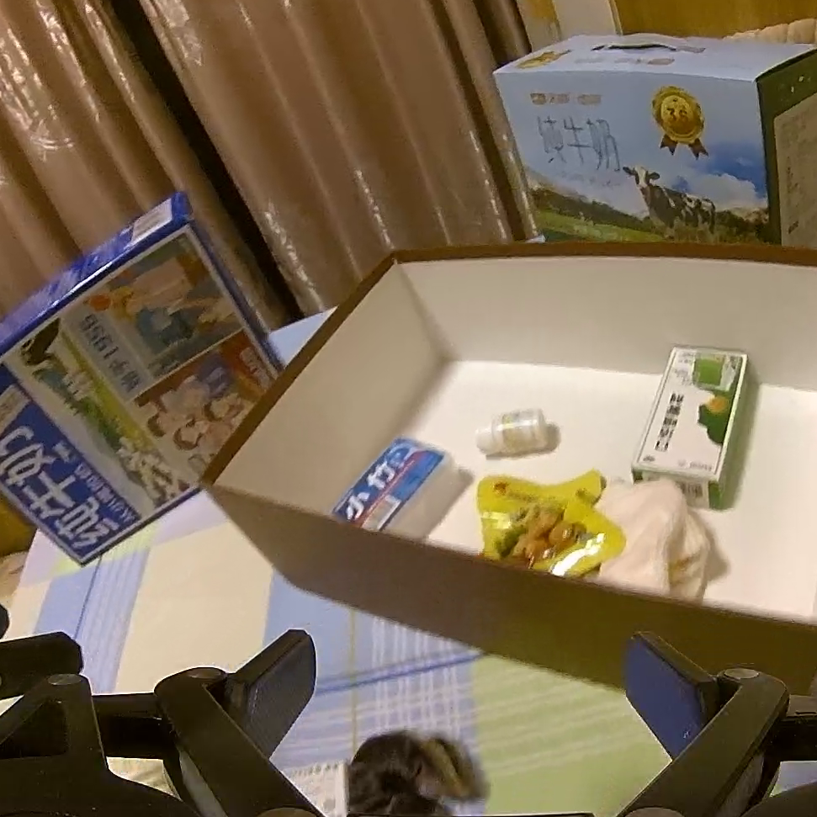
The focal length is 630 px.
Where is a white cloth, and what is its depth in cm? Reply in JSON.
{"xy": [665, 556], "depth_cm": 31.7}
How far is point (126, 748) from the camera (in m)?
0.078
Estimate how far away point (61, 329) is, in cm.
40.0
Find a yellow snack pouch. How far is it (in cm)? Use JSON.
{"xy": [553, 530], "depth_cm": 36.2}
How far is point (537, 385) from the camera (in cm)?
49.8
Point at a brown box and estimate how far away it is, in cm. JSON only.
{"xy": [445, 340], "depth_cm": 53.6}
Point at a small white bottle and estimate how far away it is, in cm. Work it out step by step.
Pixel: (520, 431)
Edges: (475, 440), (550, 427)
Size in pixels = sqrt((550 - 475)^2 + (440 - 427)^2) = 76 px
True size: about 5.4 cm
Depth = focal length * true size / size in pixels = 630 * 5.4 / 76 = 44.8 cm
